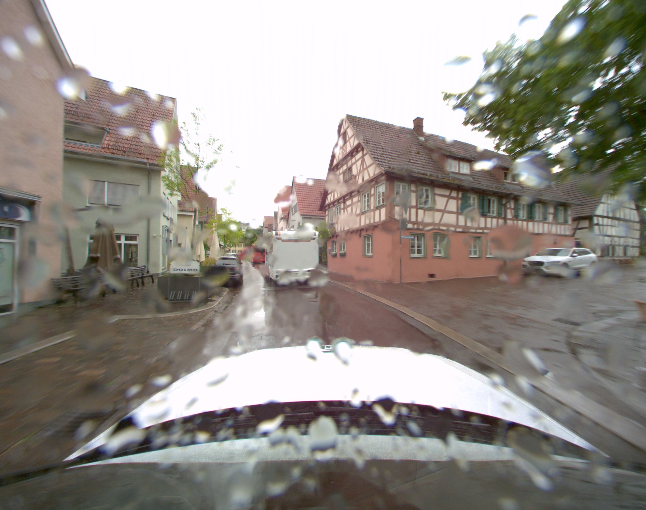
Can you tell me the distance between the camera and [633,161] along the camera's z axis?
3.52m

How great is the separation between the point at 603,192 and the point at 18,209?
11.7 m

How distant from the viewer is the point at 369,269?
14000mm

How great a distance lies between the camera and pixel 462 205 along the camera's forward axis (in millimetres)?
13805

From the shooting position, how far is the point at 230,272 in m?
11.0

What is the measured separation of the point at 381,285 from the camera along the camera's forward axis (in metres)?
10.9

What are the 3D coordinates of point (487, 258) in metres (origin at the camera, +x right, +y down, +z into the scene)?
(9.62, 0.29, 14.51)

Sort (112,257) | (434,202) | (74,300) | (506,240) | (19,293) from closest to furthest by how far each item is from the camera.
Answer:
(19,293), (74,300), (112,257), (434,202), (506,240)

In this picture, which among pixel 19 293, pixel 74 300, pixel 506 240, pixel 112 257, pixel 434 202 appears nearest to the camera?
pixel 19 293

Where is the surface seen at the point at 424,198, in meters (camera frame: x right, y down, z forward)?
(6.27, -3.50, 15.59)

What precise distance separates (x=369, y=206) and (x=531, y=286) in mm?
8209

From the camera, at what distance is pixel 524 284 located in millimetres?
10860

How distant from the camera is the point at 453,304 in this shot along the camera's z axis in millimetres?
6931

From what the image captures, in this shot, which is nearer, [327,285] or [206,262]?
[206,262]

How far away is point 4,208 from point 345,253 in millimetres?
14388

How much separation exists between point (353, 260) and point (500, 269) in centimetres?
907

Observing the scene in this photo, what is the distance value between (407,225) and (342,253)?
19.2 feet

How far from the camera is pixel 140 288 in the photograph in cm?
986

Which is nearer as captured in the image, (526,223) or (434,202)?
(434,202)

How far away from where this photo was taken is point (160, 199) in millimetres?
14513

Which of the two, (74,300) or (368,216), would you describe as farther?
(368,216)

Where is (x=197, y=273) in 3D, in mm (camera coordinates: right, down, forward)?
(-4200, 646, 7784)

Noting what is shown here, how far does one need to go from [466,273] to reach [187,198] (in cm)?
1429
